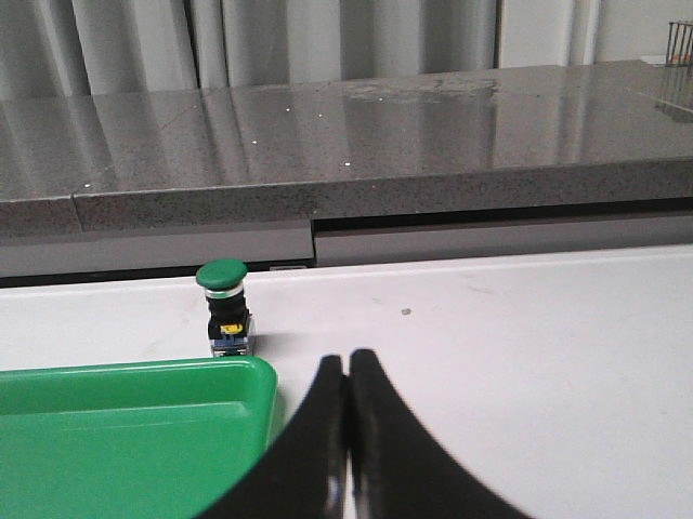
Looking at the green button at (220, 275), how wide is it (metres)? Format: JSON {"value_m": 0.037}
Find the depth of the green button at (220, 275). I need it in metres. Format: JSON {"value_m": 0.397}
